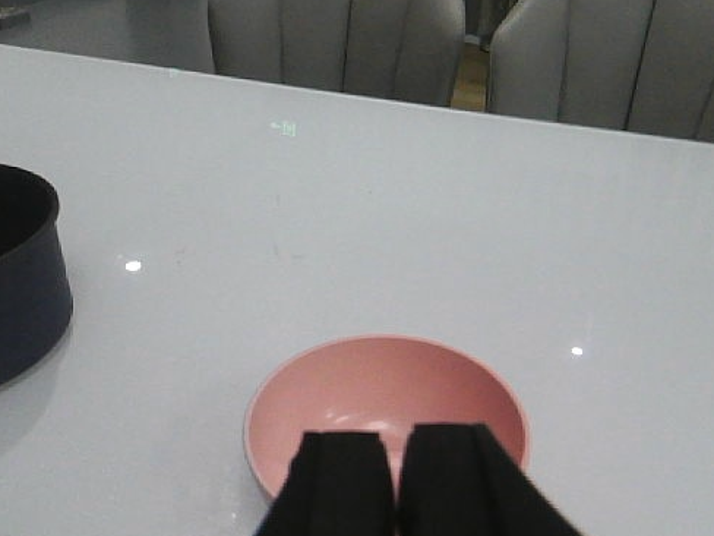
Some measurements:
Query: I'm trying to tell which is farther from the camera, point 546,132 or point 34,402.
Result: point 546,132
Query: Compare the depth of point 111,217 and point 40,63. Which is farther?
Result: point 40,63
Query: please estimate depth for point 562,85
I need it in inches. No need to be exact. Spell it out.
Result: forty-nine inches
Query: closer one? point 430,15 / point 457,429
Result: point 457,429
